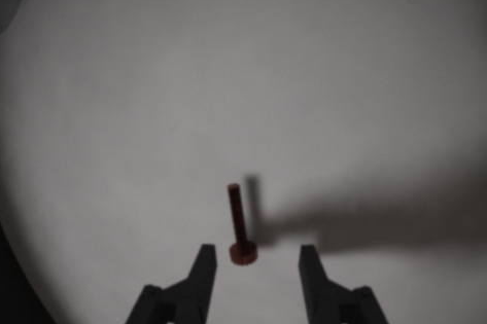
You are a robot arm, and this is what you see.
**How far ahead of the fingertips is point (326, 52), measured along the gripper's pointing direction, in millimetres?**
9 mm

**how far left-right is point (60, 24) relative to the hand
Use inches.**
5.2 in to the left

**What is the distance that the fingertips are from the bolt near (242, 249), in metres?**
0.009 m

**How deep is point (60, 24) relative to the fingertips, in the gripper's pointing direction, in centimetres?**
4.7 cm

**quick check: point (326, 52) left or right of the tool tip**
right

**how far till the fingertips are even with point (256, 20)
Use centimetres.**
1.5 cm

